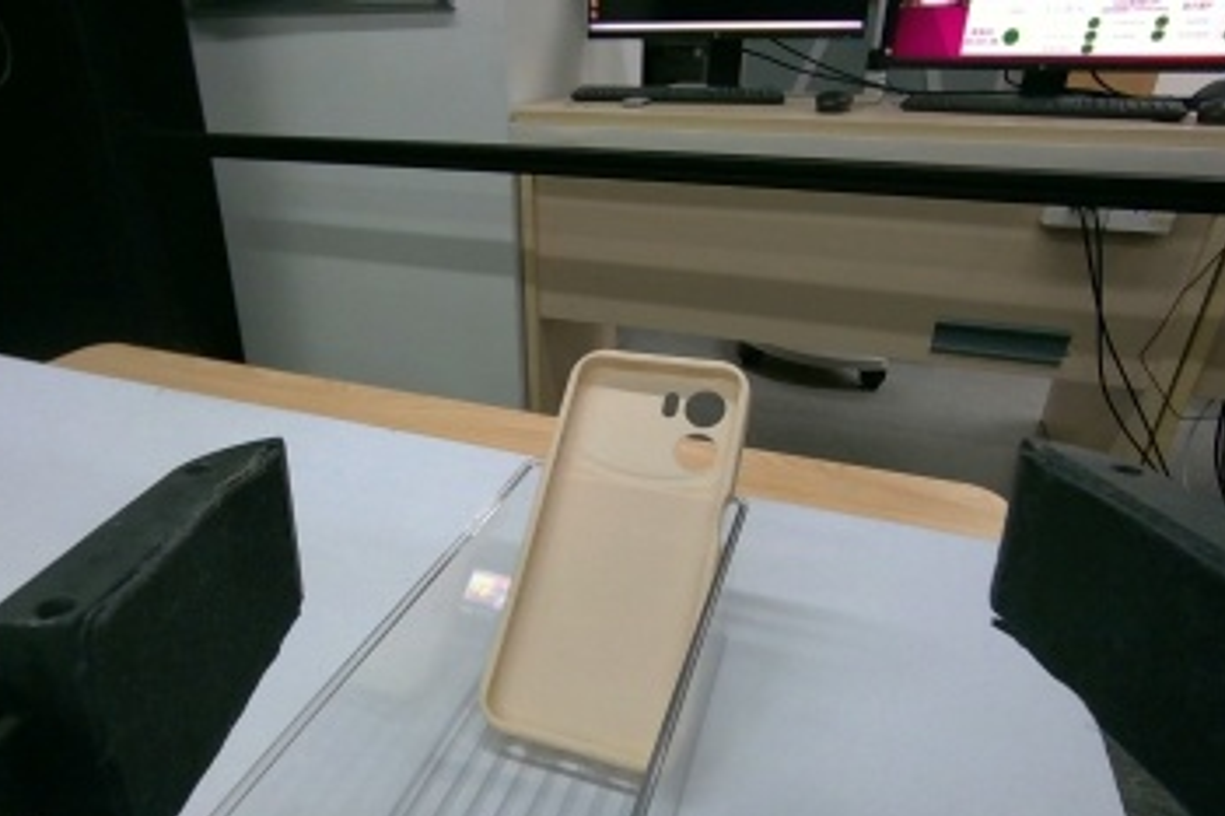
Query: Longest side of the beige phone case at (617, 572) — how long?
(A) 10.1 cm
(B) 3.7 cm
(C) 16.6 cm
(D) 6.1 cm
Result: C
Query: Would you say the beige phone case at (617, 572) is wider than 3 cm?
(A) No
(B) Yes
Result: B
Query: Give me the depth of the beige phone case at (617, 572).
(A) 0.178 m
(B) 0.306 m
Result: B
